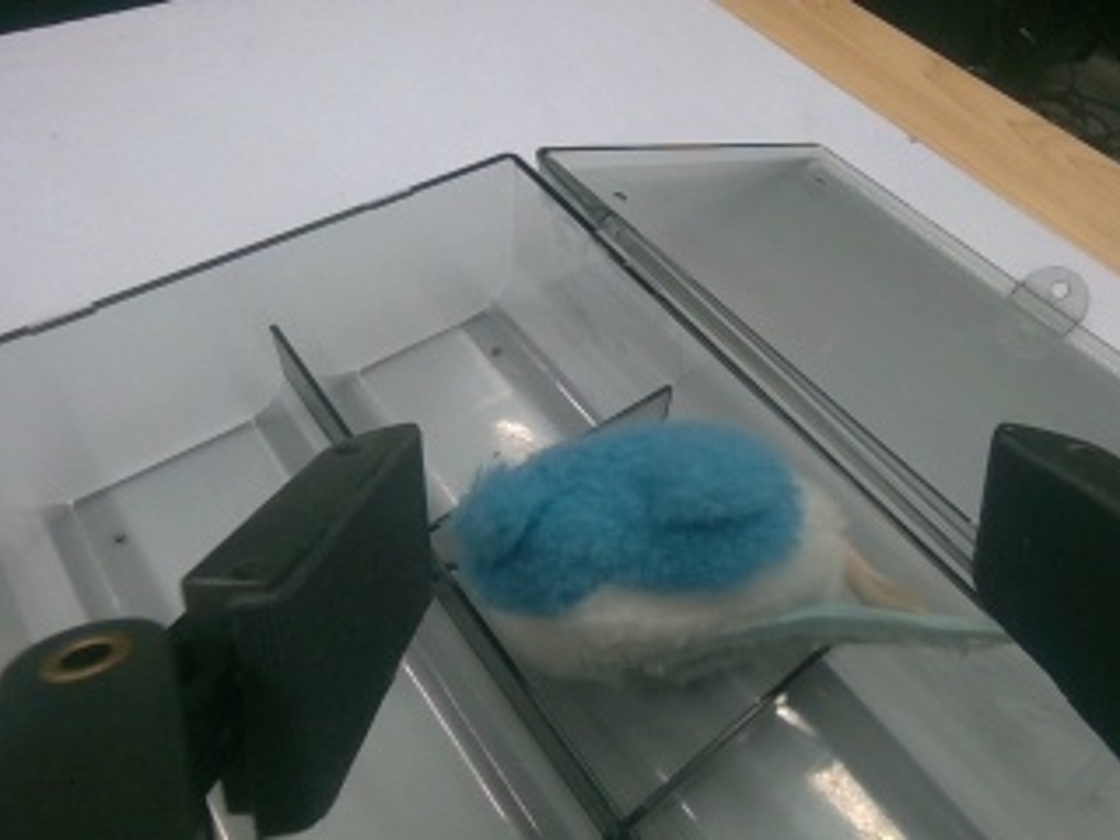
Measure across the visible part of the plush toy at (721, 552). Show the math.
Real span ≈ 3.6 cm
Edge pixels: (706, 424), (734, 654)
Apparent span = √((734 - 706)² + (654 - 424)²) = 232 px
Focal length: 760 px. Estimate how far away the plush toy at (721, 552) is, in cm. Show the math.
Depth = focal length × real span / apparent span = 760 × 3.6 / 232 = 11.8 cm
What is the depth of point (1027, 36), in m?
1.517
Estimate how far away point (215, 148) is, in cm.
23.5
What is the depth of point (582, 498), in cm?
11.2
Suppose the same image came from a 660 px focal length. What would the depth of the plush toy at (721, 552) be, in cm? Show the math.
Depth = focal length × real span / apparent span = 660 × 3.6 / 232 = 10.2 cm
